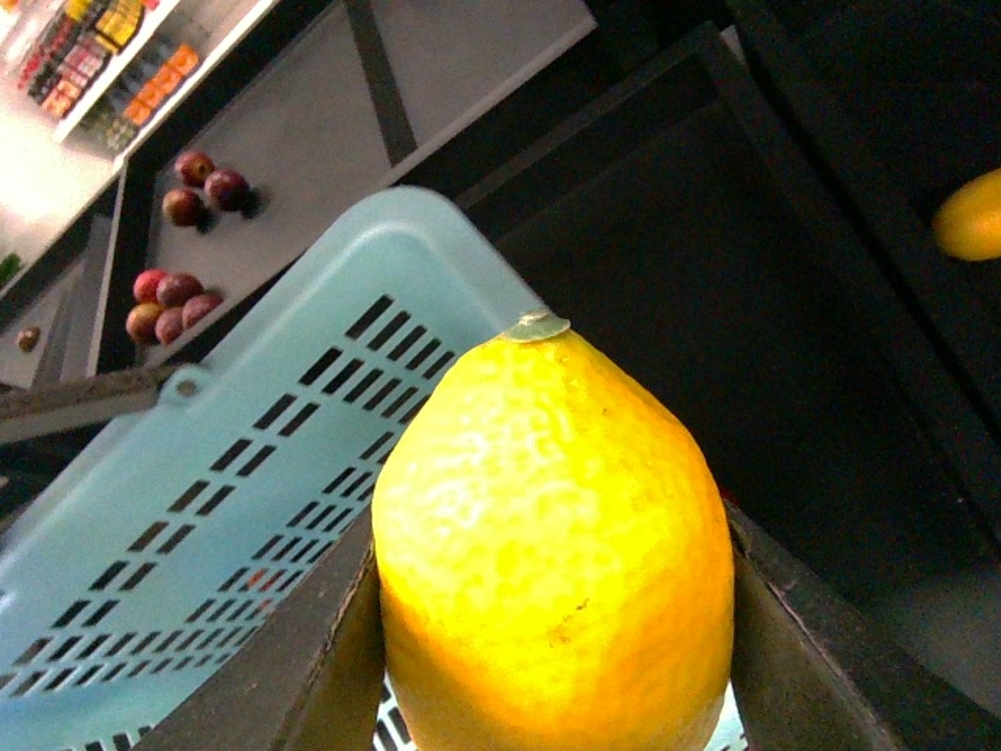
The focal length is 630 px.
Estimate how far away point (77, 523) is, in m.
0.26
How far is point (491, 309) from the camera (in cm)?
20.8
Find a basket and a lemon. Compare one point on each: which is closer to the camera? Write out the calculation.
Basket: at (161, 548), depth ≈ 29.5 cm
Lemon: at (554, 554), depth ≈ 7.0 cm
Compare the depths: 7.0 < 29.5
Answer: lemon
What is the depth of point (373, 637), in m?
0.08
